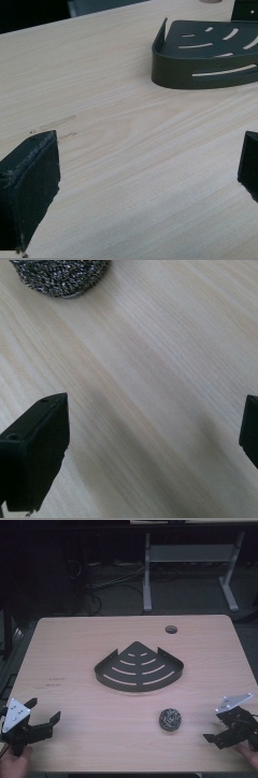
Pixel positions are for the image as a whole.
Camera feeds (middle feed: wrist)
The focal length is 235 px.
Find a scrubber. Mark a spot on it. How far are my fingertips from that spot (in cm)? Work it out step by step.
Where the fingertips would meet: at (150, 402), depth ≈ 11.2 cm
Scrubber: at (60, 273), depth ≈ 12.0 cm
Ahead = object depth - fingertip depth = 12.0 - 11.2 = 0.8 cm
Right of the fingertips ≈ -4.6 cm
Down from the fingertips ≈ -6.6 cm
Straight-line distance = √(ahead² + right² + down²) = √(0.8² + (-4.6)² + (-6.6)²) = 8.1 cm
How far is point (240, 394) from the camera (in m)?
0.126
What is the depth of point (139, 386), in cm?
12.9
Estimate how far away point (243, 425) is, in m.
0.092
